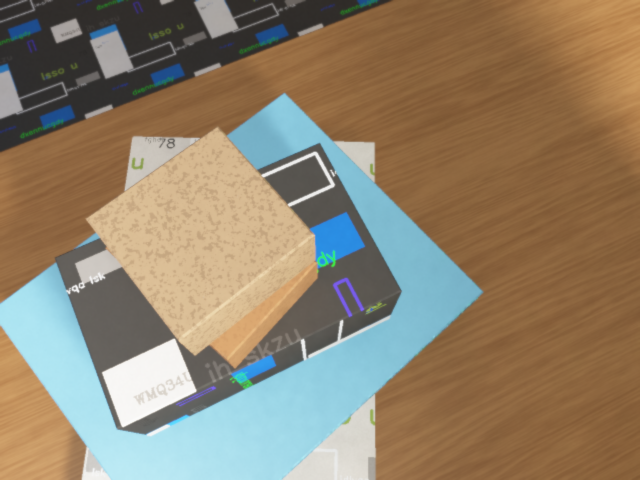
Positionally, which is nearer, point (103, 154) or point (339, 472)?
point (339, 472)

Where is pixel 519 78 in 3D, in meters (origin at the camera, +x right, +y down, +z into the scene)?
(0.141, -0.114, 0.440)

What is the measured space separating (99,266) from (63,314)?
0.070m

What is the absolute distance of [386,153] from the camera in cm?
42.0

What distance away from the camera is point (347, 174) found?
1.209ft

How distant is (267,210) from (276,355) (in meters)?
0.078

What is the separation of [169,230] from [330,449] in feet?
0.560

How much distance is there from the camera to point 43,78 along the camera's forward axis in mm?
1478

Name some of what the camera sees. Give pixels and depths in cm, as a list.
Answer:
- box [205, 239]: 23.3 cm

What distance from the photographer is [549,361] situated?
0.372 meters

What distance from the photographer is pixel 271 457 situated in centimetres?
31.4

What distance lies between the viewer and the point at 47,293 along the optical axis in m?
0.344

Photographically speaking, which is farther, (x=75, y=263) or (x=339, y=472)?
(x=339, y=472)

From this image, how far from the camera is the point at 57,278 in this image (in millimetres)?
346

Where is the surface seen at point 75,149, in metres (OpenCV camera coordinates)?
(-0.165, -0.061, 0.421)

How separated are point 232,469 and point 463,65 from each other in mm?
310

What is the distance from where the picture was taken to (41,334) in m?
0.336

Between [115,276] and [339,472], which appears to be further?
[339,472]
